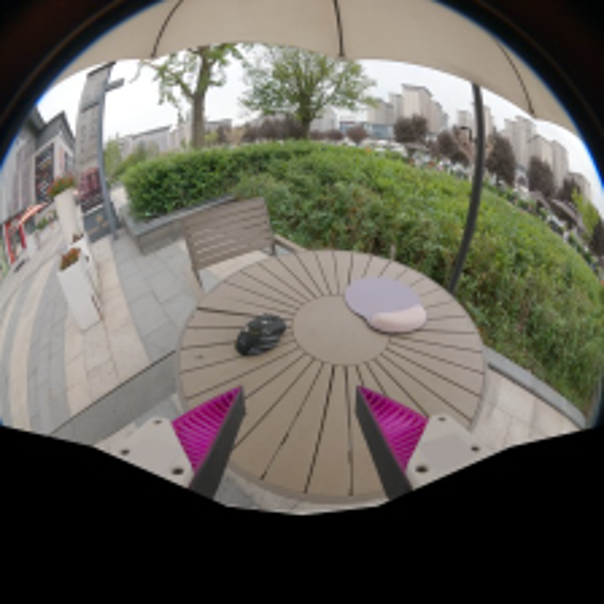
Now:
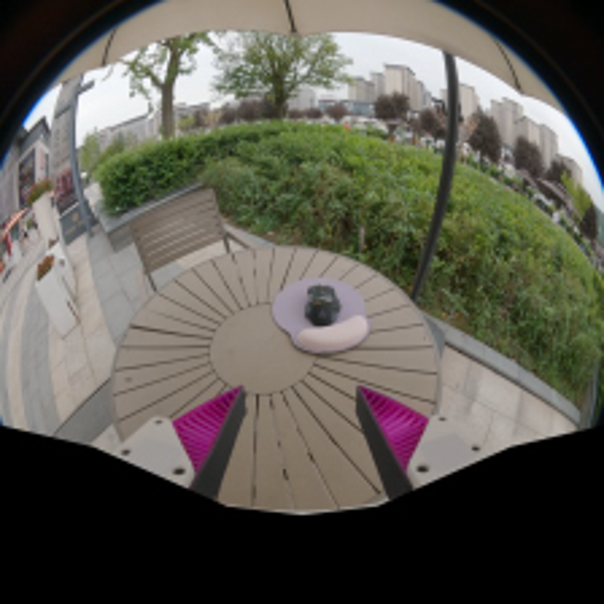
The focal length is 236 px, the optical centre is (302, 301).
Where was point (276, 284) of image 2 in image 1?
[343, 279]
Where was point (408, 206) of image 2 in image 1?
[437, 226]
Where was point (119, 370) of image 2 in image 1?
[186, 349]
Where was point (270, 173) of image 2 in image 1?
[304, 191]
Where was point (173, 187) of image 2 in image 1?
[204, 198]
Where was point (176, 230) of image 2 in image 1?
[227, 232]
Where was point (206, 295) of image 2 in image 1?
[278, 285]
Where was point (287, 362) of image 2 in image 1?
[365, 340]
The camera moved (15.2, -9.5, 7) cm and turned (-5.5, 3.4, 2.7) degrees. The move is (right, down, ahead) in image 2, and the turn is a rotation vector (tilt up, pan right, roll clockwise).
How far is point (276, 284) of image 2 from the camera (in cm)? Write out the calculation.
Match in image 1: (343, 279)
Lens distortion: small
Without the rotation = (343, 279) rotated by (5.5, -3.4, -2.7) degrees = (328, 255)
Disparity in x = 328 - 276 = 52 px
Pixels from centre = 328 - 302 = 26 px
Depth = (focal length * move right - pixels from centre * move ahead) / disparity = (236 * 15.2 - 26 * 7) / 52 = (3587.2 - 182) / 52 = 3405.2 / 52 = 65.5 cm
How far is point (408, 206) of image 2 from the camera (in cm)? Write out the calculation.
Match in image 1: (437, 226)
Lens distortion: too large to triangulate
Depth by eye: about 149.4 cm
